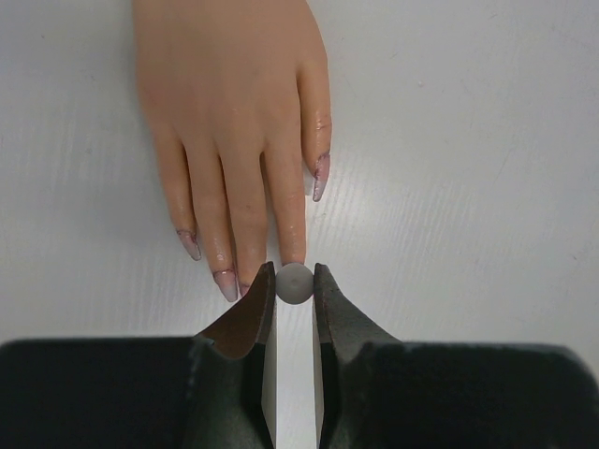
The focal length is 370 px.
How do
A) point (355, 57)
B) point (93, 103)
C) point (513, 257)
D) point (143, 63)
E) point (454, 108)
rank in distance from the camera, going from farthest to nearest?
point (513, 257), point (454, 108), point (355, 57), point (93, 103), point (143, 63)

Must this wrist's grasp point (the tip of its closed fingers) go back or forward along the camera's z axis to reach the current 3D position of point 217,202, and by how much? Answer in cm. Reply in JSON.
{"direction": "forward", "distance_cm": 2.0}

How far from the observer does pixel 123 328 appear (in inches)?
7.57

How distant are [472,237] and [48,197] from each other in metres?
0.24

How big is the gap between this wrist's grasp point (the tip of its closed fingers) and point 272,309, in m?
0.05

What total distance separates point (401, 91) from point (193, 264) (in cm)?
14.7

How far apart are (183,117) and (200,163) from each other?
0.02 metres

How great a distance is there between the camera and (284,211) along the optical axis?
0.17 metres

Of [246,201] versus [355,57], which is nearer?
[246,201]

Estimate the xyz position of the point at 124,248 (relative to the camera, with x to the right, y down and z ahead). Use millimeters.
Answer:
(-89, 9, 184)

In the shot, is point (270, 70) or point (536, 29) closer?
point (270, 70)

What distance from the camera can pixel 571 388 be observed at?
0.03 m

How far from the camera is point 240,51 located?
0.470 ft

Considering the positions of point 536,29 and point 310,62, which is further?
point 536,29

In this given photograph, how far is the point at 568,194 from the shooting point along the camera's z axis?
0.25 meters

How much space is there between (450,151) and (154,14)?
16.8 centimetres

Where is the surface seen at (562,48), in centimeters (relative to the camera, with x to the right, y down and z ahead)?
(15.8, -11.0, 22.0)

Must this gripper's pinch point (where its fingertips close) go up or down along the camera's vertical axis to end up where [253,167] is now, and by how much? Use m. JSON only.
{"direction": "up", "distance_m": 0.045}

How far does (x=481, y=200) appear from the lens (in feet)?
0.76

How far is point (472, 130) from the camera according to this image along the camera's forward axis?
8.55 inches

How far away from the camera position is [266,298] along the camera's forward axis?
0.10 metres

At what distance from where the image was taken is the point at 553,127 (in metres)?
0.23

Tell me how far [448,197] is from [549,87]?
0.09 meters

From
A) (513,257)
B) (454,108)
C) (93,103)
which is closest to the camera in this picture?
(93,103)

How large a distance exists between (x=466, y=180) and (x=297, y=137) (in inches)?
4.70

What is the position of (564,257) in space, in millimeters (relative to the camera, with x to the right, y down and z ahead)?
(188, 20, 259)

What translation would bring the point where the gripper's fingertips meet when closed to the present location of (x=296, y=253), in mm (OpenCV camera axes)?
(-1, -6, 35)
